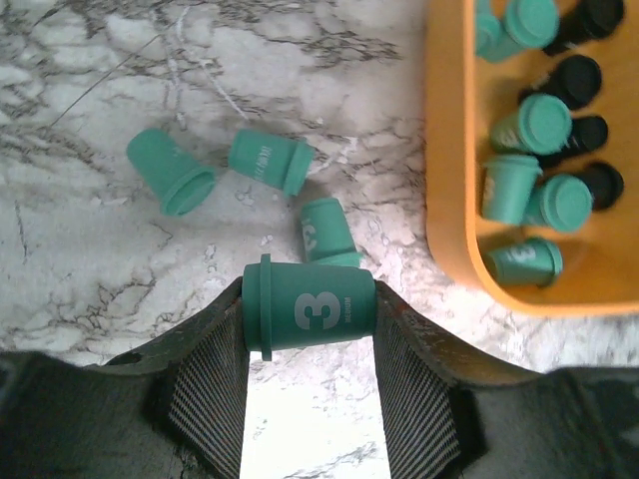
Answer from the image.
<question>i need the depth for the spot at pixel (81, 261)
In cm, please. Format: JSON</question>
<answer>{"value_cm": 21.5}</answer>
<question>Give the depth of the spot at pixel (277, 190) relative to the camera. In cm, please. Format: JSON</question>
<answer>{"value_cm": 24.3}</answer>
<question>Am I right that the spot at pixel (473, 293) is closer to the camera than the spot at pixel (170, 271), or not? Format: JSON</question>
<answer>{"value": false}</answer>
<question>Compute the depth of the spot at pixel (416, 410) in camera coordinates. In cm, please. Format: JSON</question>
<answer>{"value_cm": 8.0}</answer>
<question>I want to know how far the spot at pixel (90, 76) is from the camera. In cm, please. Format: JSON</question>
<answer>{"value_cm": 21.9}</answer>
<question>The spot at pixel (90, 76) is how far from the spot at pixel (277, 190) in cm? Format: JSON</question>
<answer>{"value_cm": 12.3}</answer>
